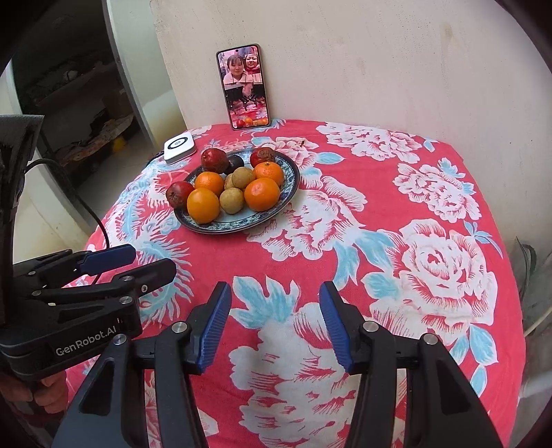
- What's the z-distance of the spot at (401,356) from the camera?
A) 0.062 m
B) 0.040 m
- A
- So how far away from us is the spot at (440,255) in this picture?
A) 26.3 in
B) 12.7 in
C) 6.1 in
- C
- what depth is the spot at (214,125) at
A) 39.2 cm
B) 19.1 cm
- A
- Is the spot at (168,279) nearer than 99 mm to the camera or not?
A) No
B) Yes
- A
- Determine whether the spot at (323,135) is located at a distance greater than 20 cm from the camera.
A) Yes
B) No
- A
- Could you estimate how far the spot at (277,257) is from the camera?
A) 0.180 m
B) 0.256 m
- A
